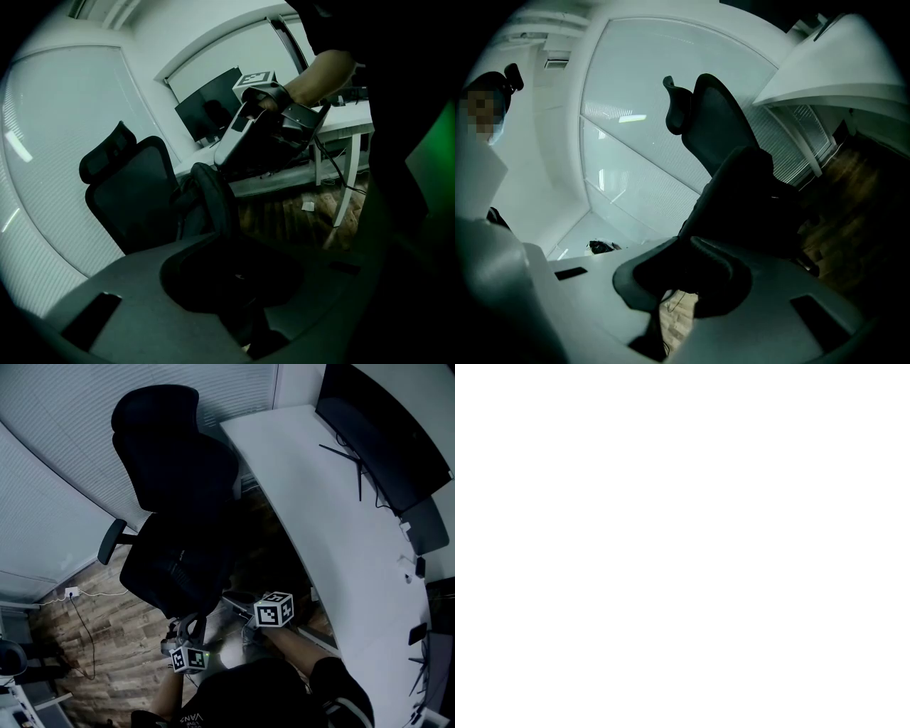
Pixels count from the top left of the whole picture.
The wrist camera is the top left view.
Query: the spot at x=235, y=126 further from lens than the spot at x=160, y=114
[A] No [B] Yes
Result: A
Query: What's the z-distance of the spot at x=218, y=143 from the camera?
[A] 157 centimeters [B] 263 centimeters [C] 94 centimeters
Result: C
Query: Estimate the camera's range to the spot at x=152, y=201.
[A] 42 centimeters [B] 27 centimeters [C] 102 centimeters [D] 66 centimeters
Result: A
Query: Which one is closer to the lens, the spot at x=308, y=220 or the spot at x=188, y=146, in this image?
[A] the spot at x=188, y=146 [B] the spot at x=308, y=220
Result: B
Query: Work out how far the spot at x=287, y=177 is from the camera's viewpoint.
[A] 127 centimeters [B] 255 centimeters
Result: A
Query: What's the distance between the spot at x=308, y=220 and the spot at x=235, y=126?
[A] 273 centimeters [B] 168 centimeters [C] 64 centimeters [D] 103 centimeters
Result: D
